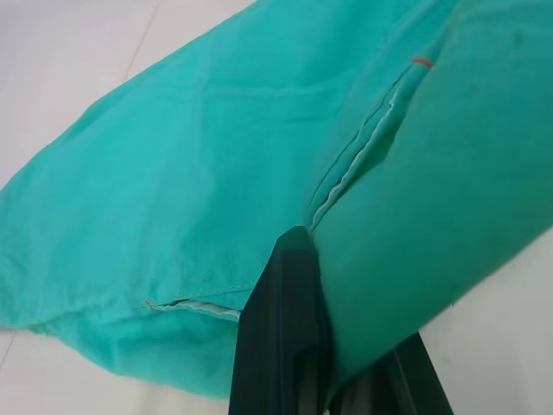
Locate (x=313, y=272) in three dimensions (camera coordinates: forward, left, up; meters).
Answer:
(0.068, -0.007, -0.012)

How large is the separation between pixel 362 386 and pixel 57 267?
0.168 metres

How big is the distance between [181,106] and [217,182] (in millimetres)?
60

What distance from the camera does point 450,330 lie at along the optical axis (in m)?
0.110

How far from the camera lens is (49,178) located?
199 mm

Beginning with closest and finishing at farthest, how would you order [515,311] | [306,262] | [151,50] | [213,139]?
[306,262]
[515,311]
[213,139]
[151,50]

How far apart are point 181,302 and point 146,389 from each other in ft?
0.161

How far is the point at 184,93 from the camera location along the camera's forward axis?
17.8 centimetres

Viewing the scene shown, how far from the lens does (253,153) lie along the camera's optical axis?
0.143 meters

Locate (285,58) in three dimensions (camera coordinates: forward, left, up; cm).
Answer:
(15.9, -0.4, 6.7)

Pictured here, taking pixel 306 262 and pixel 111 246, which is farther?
pixel 111 246

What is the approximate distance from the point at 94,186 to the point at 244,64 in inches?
4.00

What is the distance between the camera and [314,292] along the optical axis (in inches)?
2.55

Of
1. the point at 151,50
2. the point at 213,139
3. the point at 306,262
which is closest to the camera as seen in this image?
the point at 306,262

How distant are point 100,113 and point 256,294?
189 mm

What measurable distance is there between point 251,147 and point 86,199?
10.1 cm

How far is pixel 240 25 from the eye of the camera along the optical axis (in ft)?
0.586

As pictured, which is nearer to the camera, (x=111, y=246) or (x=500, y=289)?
(x=500, y=289)

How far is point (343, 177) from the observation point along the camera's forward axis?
0.293 feet

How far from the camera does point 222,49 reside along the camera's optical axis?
0.579 ft

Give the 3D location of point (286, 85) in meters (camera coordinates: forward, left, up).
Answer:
(0.154, -0.005, 0.053)

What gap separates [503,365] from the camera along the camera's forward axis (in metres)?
0.106

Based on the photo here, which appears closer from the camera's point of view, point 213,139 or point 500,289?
point 500,289
